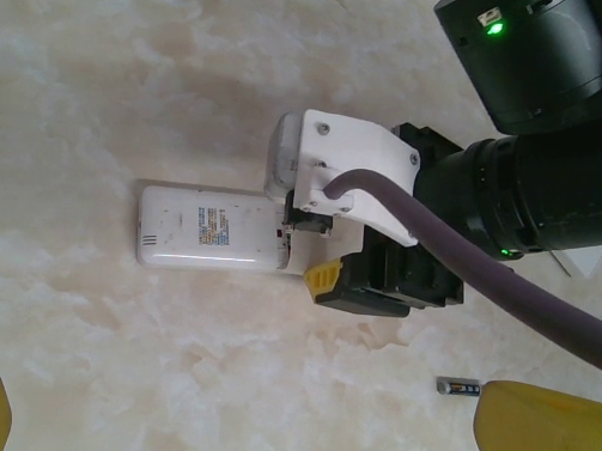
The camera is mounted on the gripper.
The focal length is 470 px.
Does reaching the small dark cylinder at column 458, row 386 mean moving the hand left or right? right
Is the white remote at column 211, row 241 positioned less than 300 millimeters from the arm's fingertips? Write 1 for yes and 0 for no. 1
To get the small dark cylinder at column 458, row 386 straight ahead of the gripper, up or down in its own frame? down
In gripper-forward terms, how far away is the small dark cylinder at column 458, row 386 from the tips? roughly 199 millimeters
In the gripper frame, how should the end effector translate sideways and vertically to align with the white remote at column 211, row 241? left by 20 millimeters, down by 71 millimeters
